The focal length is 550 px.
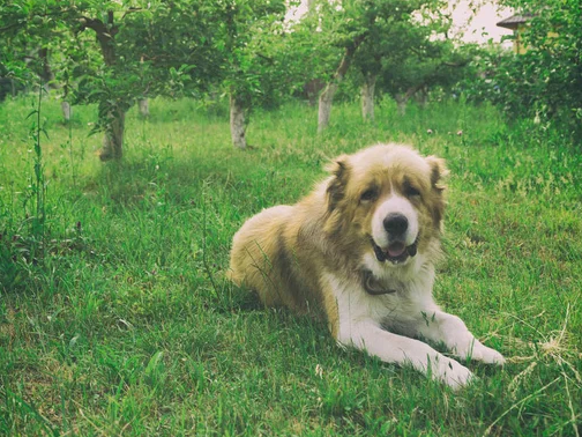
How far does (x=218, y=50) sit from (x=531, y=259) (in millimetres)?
4324

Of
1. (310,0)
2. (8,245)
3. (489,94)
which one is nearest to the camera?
(8,245)

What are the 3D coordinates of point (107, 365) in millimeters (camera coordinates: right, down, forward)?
(-923, 742, 2749)

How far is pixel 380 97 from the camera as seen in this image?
13695 mm

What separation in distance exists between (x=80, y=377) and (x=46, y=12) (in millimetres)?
3324

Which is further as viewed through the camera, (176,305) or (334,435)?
(176,305)

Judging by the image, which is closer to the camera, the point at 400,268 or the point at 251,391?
the point at 251,391

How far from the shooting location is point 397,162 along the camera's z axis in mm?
3060

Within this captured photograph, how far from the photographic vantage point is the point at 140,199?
5.69 m

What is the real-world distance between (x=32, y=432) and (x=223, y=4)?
18.2 ft

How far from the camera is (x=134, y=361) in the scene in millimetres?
2741

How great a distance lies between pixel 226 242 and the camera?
15.0 ft

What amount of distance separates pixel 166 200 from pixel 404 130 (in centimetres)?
585

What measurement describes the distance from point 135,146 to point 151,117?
19.3 feet

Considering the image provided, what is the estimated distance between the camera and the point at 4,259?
3.70 m

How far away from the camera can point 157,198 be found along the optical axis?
16.5 feet

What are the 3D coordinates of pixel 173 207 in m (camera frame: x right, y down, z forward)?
(-1.13, -0.11, 5.25)

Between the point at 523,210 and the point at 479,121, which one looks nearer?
the point at 523,210

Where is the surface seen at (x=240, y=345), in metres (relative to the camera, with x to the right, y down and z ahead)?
(-0.28, 0.70, 3.01)

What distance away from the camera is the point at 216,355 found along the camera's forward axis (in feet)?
9.55

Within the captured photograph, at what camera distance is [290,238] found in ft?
12.0

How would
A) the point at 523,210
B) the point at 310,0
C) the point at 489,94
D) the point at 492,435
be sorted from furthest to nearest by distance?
the point at 310,0 → the point at 489,94 → the point at 523,210 → the point at 492,435

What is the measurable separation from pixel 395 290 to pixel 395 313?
0.14 meters
